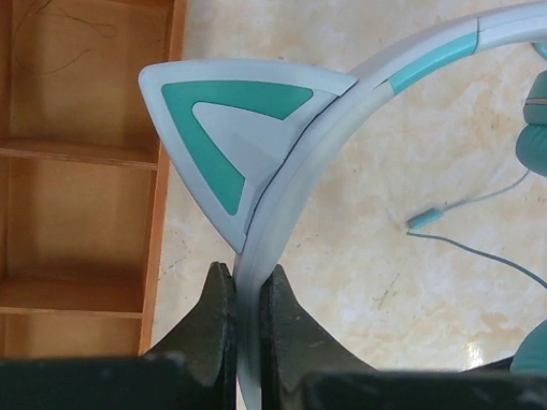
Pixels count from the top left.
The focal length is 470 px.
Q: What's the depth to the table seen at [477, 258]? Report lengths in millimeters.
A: 375mm, roughly.
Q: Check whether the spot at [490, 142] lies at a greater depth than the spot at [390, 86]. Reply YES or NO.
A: YES
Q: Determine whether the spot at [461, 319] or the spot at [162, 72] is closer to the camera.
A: The spot at [162, 72].
